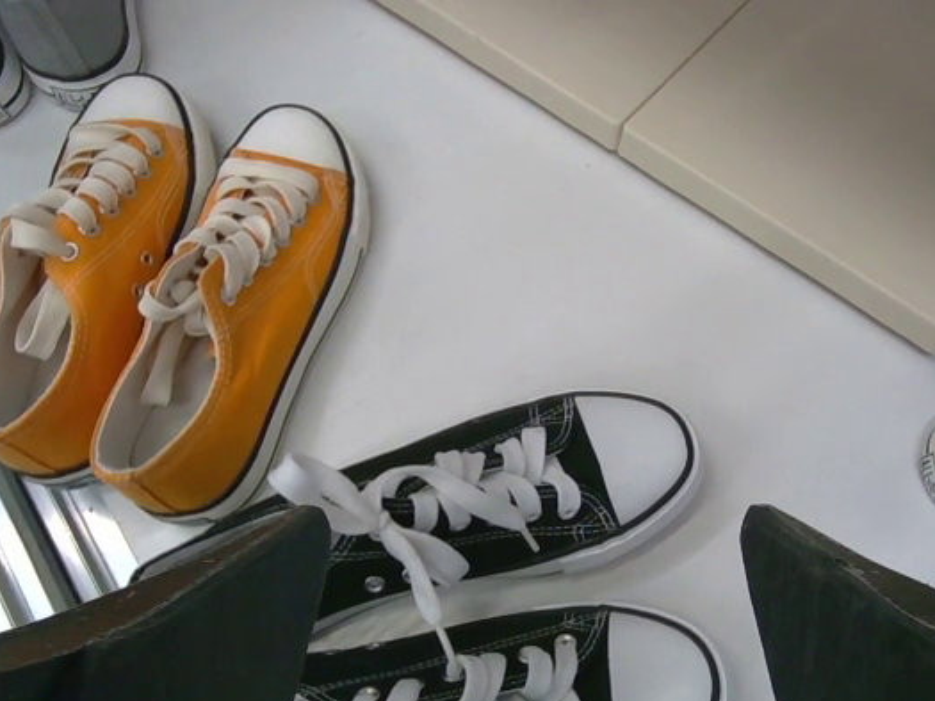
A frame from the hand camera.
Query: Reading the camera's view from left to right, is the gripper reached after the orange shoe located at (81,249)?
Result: Yes.
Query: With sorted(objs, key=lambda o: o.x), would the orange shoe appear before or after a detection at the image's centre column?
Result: Before.
